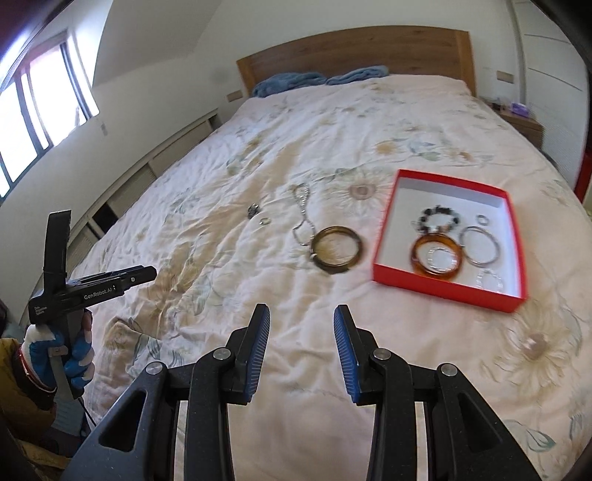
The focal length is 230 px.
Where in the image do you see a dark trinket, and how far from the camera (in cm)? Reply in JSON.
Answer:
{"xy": [254, 211], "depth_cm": 45.8}

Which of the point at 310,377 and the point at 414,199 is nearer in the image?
the point at 310,377

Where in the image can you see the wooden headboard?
(351, 52)

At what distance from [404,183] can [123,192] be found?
171.5 cm

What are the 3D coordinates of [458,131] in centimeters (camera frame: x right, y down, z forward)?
(48.0, -36.9, 50.4)

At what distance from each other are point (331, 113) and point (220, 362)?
96.4 cm

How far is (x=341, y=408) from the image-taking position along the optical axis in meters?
0.18

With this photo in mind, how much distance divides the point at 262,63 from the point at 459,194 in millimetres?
1909

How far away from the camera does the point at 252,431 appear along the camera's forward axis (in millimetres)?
184

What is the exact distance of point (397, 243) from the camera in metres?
0.30

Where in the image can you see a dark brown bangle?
(332, 267)

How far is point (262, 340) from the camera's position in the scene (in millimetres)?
98

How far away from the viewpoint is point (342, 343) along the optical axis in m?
0.10

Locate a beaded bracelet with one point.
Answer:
[440,213]

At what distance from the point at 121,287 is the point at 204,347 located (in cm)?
13.3

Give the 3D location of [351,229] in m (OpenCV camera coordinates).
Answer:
(0.076, -0.034, 0.338)

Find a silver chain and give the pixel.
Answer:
(305, 222)

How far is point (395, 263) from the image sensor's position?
0.28m

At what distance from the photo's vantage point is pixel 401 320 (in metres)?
0.23

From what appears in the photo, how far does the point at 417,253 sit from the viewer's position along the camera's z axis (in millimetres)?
278

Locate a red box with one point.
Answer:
(384, 237)

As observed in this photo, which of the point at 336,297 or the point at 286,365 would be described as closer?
the point at 286,365
